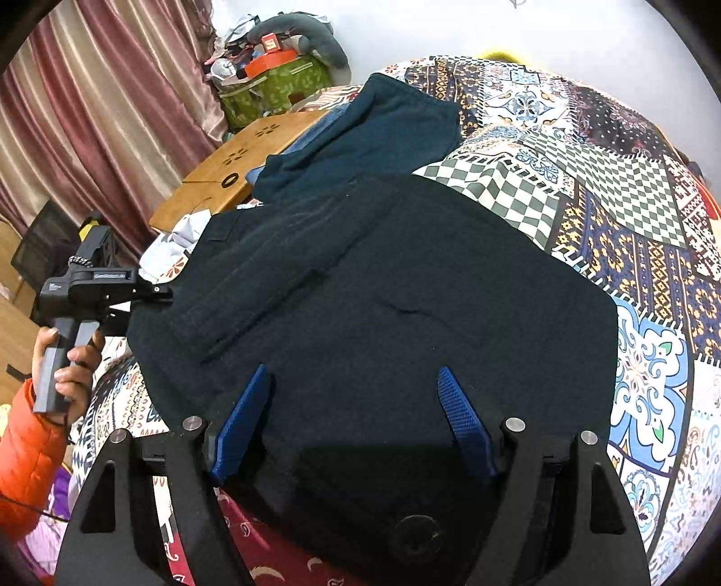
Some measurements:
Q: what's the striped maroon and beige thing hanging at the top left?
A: a curtain
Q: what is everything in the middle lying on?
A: a bed with a patchwork-patterned cover
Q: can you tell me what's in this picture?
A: a big black garment is spread out on a patterned bed with a dark teal one behind it, while a hand in an orange sleeve holds a gripper tool at the left.
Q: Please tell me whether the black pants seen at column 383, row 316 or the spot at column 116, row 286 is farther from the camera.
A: The spot at column 116, row 286
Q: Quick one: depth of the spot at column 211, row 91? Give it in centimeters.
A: 121.4 cm
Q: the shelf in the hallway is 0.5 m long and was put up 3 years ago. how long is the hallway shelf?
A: the hallway shelf is 0.5 m long.
